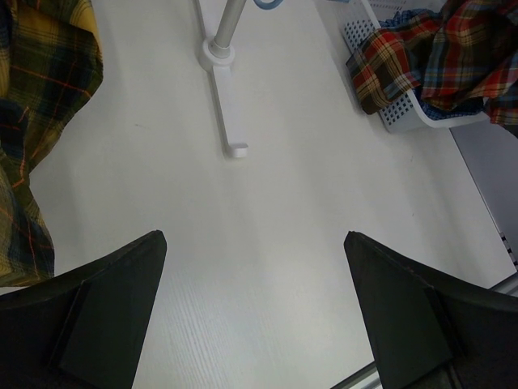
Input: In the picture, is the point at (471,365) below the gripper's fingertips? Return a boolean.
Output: True.
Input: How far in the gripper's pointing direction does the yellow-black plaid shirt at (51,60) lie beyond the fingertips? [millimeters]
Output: About 239 millimeters, forward only.
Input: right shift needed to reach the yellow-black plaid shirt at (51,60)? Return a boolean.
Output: False
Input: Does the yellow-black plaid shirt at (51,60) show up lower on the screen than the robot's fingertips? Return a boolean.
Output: False.
